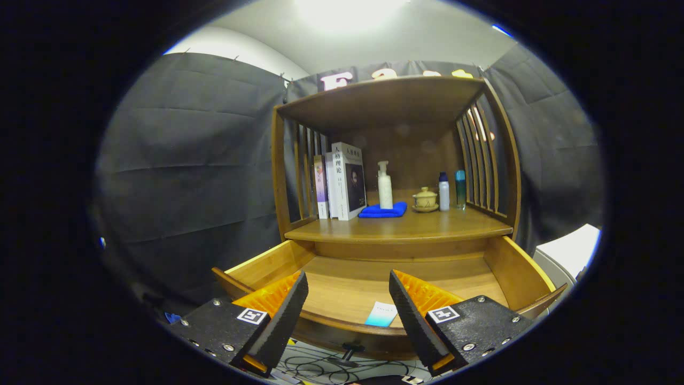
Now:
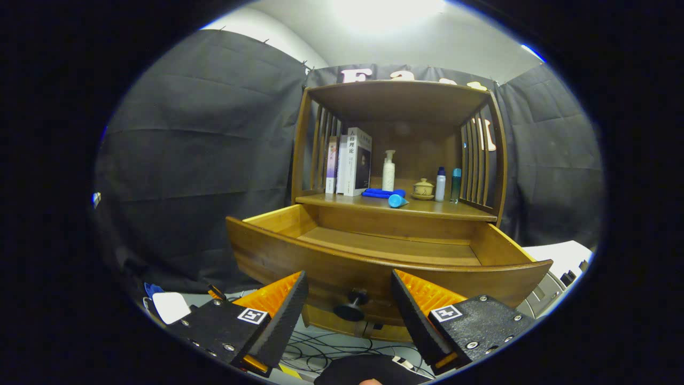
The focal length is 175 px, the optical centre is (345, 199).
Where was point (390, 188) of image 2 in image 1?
[389, 204]
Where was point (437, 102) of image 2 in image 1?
[425, 99]
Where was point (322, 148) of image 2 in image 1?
[307, 170]
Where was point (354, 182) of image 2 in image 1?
[348, 204]
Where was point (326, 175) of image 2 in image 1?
[317, 199]
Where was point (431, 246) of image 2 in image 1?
[441, 265]
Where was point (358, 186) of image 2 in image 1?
[353, 207]
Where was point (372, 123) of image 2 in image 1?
[360, 131]
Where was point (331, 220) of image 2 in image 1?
[328, 249]
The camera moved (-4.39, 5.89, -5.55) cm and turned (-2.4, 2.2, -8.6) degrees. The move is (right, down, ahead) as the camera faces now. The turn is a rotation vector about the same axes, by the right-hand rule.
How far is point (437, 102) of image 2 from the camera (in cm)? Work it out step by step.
Match in image 1: (425, 99)
Lens distortion: too large to triangulate
Depth ≈ 41.0 cm
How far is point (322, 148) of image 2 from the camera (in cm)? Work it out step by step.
Match in image 1: (307, 170)
Lens distortion: too large to triangulate
Depth ≈ 58.7 cm
